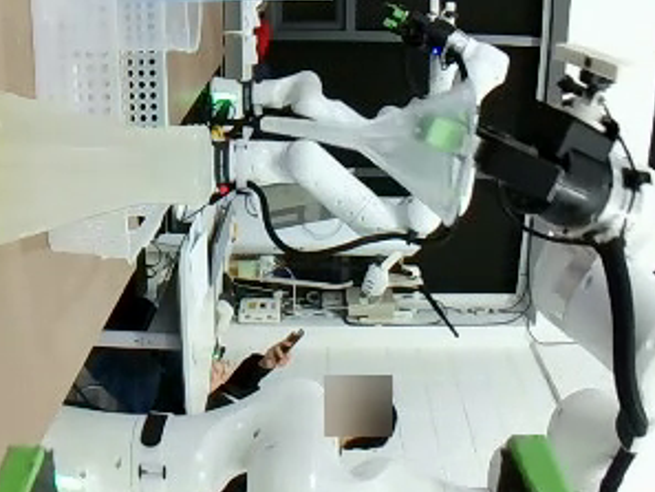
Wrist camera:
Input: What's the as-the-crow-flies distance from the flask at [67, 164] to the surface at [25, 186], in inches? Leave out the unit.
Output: 1.1
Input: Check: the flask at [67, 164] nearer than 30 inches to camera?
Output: Yes
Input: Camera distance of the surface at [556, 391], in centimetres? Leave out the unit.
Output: 452.9
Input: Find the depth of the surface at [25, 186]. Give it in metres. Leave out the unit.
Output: 0.423
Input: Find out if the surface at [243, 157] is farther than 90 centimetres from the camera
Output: Yes
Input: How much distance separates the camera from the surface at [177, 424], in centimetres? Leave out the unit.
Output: 93.9
